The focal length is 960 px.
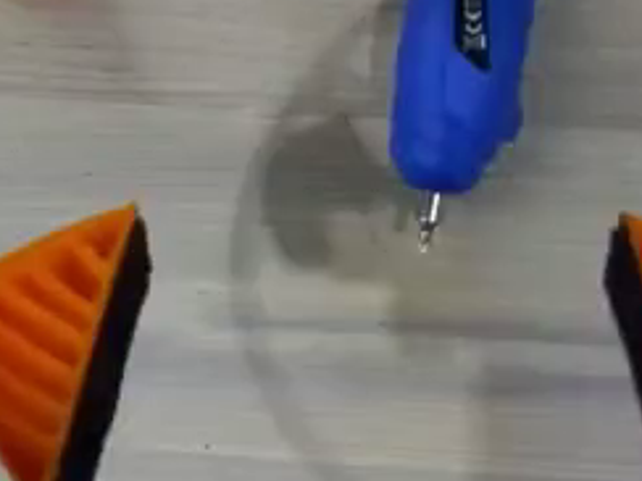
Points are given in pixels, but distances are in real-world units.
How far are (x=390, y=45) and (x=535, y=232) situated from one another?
95 mm

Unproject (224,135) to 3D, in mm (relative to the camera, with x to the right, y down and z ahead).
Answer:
(-38, -43, 387)

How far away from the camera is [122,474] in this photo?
0.417 meters

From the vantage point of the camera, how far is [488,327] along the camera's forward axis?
393 millimetres

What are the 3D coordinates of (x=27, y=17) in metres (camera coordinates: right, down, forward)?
(-0.117, -0.090, 0.385)

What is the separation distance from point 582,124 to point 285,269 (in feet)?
0.435

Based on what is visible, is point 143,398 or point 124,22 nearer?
point 124,22

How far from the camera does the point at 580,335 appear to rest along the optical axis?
39.1cm

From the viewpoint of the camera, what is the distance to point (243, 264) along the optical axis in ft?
1.301

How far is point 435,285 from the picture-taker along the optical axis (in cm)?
39.2

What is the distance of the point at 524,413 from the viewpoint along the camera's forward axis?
0.399 metres

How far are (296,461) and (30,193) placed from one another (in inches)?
6.16

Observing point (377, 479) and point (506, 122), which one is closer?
point (506, 122)

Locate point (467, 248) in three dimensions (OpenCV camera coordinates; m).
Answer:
(0.059, 0.003, 0.388)

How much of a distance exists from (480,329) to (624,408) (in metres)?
0.068

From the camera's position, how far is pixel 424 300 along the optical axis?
39.3 centimetres

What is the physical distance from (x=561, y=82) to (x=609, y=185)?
45 mm

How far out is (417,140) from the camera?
0.341 meters

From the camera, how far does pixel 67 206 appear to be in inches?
15.65

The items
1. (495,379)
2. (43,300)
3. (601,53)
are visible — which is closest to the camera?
(43,300)

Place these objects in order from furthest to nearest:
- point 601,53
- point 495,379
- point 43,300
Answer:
point 495,379 → point 601,53 → point 43,300

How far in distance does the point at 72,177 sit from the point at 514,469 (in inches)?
8.60
